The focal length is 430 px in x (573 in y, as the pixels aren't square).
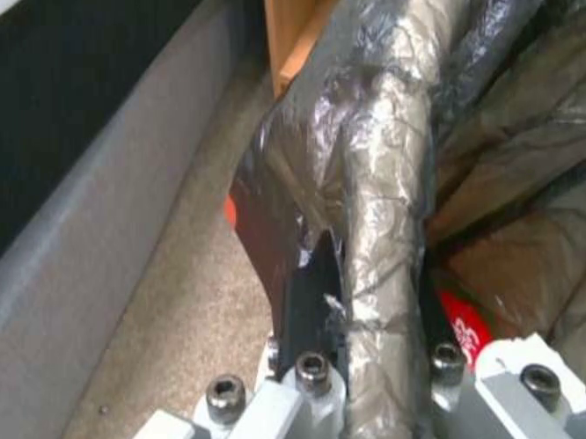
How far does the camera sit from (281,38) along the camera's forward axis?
2.161 ft

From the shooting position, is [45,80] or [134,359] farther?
[134,359]

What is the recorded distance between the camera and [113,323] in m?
0.550

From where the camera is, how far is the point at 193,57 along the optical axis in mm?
606

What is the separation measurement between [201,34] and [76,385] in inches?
15.16

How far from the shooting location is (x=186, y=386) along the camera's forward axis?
20.32 inches

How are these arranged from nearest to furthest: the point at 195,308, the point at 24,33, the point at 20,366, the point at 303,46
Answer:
the point at 24,33, the point at 20,366, the point at 195,308, the point at 303,46

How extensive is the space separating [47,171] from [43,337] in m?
0.127

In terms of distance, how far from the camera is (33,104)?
0.378m

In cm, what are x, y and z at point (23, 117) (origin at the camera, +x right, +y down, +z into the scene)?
(-23.1, -6.5, 37.1)

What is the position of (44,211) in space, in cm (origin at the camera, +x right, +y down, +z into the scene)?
(-23.9, -0.5, 41.2)

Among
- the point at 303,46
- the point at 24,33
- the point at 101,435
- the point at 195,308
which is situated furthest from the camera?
the point at 303,46

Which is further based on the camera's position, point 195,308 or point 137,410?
point 195,308

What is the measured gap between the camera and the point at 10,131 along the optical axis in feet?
1.183

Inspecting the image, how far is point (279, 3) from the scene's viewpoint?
0.630m

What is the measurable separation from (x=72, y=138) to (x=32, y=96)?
0.184 feet

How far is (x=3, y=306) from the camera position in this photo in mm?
373

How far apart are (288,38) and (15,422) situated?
522 mm

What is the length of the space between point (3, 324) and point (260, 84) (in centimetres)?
50.6

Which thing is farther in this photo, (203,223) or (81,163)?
(203,223)

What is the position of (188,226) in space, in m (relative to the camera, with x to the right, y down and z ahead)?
(-0.153, 0.009, 0.632)

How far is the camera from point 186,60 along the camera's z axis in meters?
0.592

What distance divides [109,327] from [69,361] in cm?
7.1
